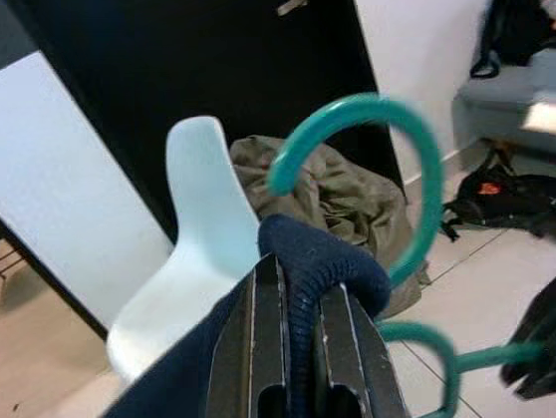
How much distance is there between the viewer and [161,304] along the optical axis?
0.98 metres

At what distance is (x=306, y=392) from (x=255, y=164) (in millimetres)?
1068

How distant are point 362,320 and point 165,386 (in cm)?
6.4

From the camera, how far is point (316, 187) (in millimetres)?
1014

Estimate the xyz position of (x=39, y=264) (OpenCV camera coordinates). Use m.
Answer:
(-0.631, 0.148, 1.039)

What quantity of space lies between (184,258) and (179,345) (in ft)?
3.15

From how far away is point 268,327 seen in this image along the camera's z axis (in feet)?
0.25

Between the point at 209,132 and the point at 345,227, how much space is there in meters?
0.43

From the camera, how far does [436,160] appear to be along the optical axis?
0.386 ft

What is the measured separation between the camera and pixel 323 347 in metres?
0.07

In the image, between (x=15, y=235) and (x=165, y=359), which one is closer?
(x=165, y=359)

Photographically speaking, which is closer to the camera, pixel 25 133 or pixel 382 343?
pixel 382 343

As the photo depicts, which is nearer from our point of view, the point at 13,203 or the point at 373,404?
the point at 373,404

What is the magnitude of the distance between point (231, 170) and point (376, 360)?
30.26 inches

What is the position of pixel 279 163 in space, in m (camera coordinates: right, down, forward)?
(0.000, -0.013, 0.111)

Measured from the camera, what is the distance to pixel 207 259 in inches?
39.83

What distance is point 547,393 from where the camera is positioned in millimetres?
179

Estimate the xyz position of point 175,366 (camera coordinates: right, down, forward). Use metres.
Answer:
(-0.029, 0.045, 0.113)

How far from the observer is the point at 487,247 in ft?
4.03

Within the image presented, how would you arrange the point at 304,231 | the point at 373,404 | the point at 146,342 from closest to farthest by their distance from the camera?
1. the point at 373,404
2. the point at 304,231
3. the point at 146,342

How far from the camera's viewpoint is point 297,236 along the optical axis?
0.329 feet

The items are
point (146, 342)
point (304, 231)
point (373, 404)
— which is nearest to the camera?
point (373, 404)

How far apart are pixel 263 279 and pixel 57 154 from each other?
1055 millimetres
